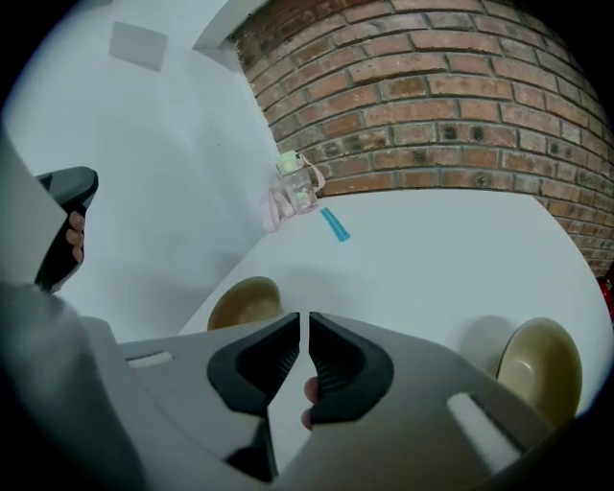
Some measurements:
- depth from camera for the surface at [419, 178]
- 0.316 meters
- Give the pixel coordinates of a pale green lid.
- [288, 163]
